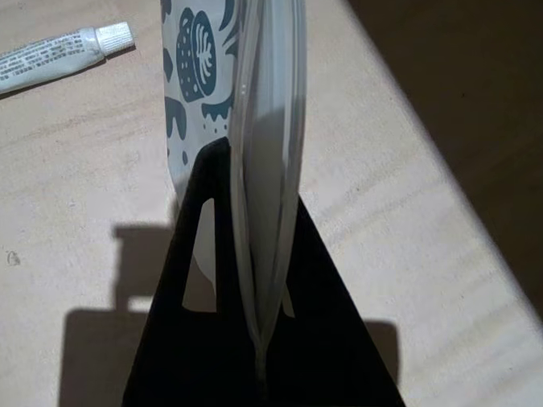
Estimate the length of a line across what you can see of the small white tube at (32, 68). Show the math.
Real span ≈ 1.4 cm
Opposite edges: (26, 45), (37, 84)
Apparent span = √((37 - 26)² + (84 - 45)²) = 41 px
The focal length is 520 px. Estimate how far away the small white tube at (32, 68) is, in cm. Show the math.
Distance from the camera = focal length · real span / apparent span = 520 · 1.4 / 41 = 17.8 cm
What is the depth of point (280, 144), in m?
0.082
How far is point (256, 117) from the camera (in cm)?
8.4
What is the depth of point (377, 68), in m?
0.195
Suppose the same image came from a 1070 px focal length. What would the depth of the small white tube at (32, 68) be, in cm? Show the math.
Distance from the camera = focal length · real span / apparent span = 1070 · 1.4 / 41 = 36.5 cm
